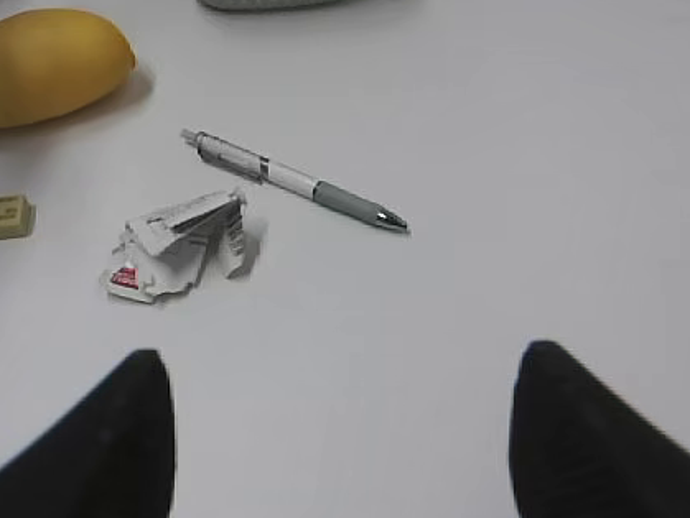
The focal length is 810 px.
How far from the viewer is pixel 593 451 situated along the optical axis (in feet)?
0.291

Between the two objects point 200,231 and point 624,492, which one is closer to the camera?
point 624,492

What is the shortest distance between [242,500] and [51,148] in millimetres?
245

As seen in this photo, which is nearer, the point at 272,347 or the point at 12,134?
the point at 272,347

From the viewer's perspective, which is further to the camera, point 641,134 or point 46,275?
point 641,134

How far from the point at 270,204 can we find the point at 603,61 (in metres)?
0.223

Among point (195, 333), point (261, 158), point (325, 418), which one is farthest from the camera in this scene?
point (261, 158)

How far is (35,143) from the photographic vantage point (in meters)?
0.474

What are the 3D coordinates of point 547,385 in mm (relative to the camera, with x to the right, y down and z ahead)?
(26, 16, 103)

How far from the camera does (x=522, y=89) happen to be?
0.480 m

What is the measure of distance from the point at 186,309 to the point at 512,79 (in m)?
0.239

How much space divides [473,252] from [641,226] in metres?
0.088

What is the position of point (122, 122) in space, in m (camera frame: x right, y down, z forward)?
(-0.132, -0.081, 0.481)

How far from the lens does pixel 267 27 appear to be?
0.526 m

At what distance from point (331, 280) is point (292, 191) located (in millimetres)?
63

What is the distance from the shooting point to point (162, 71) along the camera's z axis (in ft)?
1.659

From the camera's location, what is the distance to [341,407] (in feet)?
1.198

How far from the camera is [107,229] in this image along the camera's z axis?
43.3cm

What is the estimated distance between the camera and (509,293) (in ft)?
1.299

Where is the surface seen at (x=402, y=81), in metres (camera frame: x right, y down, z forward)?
(0.035, -0.108, 0.489)

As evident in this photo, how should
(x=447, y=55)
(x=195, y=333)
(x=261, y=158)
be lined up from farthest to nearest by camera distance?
(x=447, y=55) → (x=261, y=158) → (x=195, y=333)

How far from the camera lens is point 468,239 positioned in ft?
1.367

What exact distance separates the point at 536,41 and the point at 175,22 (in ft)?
0.770
